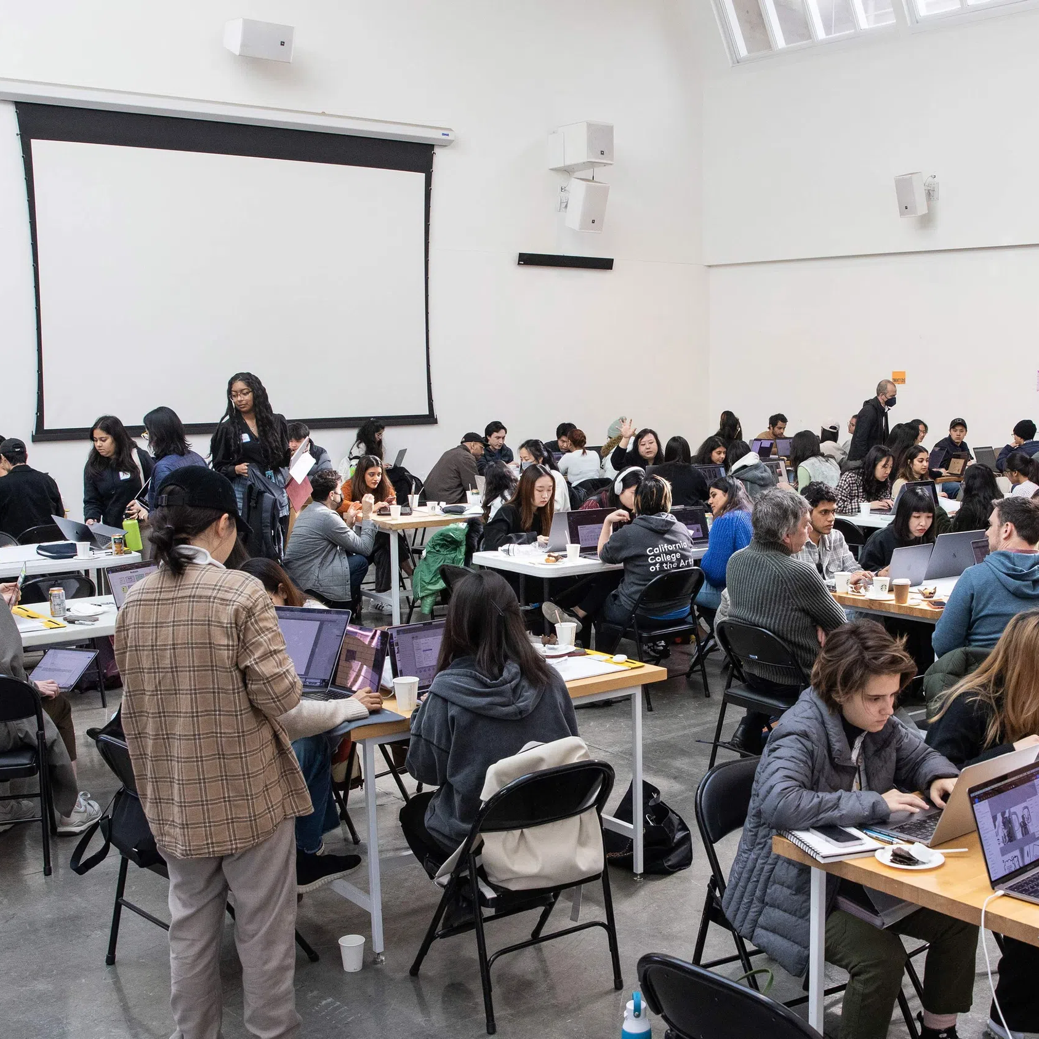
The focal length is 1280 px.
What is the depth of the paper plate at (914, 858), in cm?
310.7
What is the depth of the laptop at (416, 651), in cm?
455.9
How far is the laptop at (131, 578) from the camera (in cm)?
546.1
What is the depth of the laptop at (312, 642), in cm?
460.9
